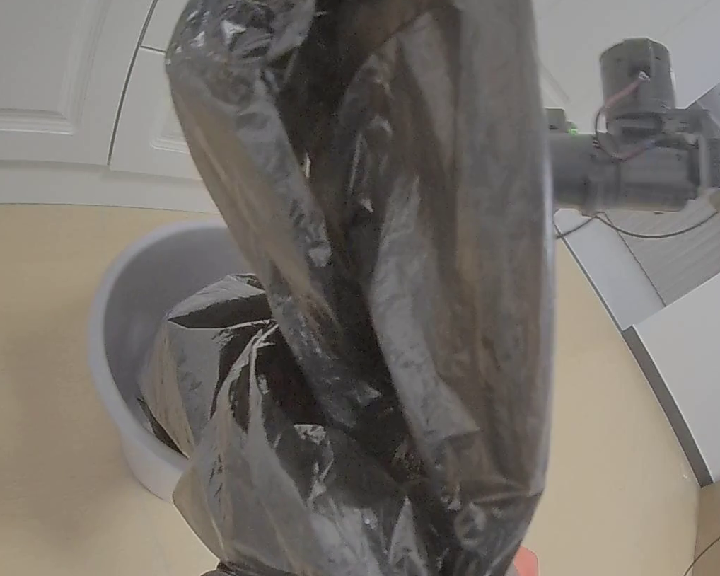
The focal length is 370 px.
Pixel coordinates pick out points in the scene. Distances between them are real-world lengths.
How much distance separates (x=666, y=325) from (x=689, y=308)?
0.171m

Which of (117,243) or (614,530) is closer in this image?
(117,243)

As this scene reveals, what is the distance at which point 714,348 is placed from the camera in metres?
1.376

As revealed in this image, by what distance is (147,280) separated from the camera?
0.958 ft

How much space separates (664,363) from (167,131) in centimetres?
235.4

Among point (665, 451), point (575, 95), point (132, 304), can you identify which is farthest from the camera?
point (665, 451)

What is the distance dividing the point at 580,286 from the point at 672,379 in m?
0.792

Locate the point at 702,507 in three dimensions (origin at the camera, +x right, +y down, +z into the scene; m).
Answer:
(1.703, 1.089, 1.106)

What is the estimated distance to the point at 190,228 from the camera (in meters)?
0.299

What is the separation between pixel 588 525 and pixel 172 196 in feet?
3.760

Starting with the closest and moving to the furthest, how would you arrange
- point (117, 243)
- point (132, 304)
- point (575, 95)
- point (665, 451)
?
point (132, 304)
point (117, 243)
point (575, 95)
point (665, 451)

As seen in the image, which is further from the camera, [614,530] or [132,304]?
[614,530]

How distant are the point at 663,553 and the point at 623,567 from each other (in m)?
0.376

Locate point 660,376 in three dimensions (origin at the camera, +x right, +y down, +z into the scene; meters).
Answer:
(1.704, 0.469, 1.590)

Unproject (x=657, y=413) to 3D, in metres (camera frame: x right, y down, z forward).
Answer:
(1.575, 0.643, 1.458)

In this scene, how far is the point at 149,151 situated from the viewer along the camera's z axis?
496 millimetres

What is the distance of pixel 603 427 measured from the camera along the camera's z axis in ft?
3.342

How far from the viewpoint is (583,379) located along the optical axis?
1139 mm

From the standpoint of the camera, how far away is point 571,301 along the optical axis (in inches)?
60.47

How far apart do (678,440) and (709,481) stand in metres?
0.315

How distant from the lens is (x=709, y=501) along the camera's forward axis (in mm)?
1100

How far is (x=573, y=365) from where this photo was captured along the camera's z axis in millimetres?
1151
